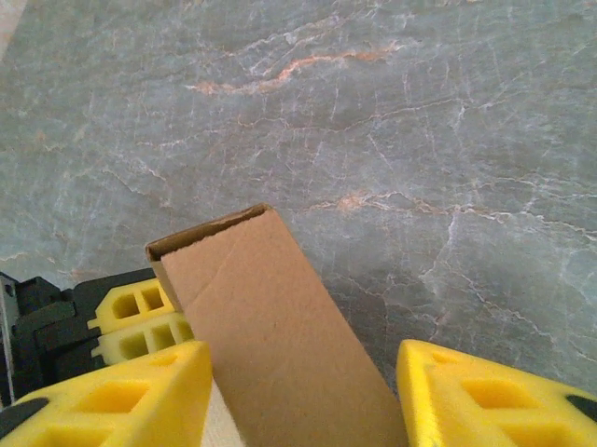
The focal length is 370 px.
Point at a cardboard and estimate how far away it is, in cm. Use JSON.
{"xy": [299, 382], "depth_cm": 9.4}
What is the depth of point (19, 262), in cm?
38.1
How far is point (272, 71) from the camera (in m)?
0.273
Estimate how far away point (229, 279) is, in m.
0.104
